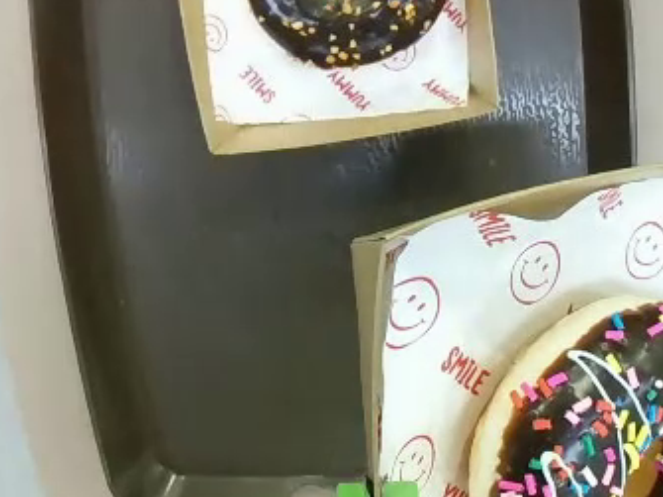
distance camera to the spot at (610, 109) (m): 0.316
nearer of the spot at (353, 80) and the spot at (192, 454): spot at (353, 80)
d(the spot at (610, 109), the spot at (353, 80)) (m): 0.122
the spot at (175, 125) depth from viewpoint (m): 0.358
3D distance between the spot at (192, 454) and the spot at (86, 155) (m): 0.178
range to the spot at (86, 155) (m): 0.362
